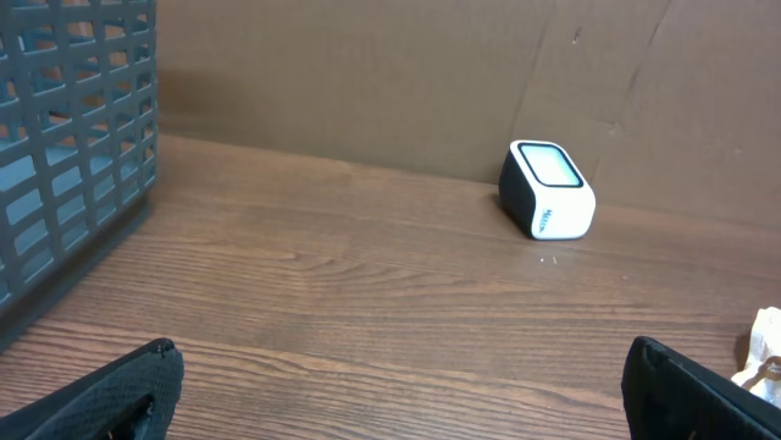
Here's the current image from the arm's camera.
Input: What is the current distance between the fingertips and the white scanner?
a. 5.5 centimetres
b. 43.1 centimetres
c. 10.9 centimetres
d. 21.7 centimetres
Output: b
